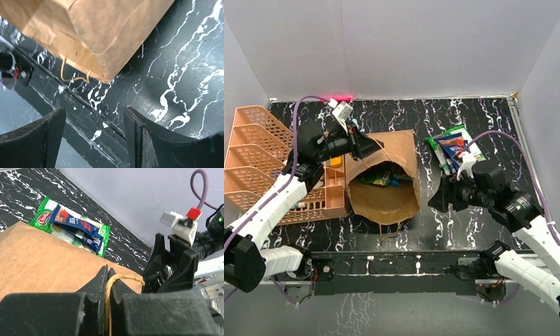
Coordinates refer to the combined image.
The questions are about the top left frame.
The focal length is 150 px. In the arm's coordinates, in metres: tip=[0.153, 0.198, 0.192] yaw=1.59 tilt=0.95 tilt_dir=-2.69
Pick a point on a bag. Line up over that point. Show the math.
Bag: at (95, 30)
Where the gripper would land: (141, 96)
Error right in the image ~ 0.004 m
Error up in the image ~ 0.075 m
Image right, in the arm's axes = (cos(yaw), sin(yaw)) = (cos(1.59), sin(1.59)) = (-0.019, 1.000)
Image up, in the arm's axes = (-sin(yaw), cos(yaw)) = (-1.000, -0.019)
Move = error right * image right + error up * image up = 0.004 * (-0.019, 1.000) + 0.075 * (-1.000, -0.019) = (-0.075, 0.003) m
Goal = tip + move = (0.153, 0.198) + (-0.075, 0.003) = (0.078, 0.201) m
Length of the move = sqrt((-0.075)**2 + 0.003**2) = 0.075 m
Lined up before moving (within 0.02 m)? 0.075 >= 0.02, so no
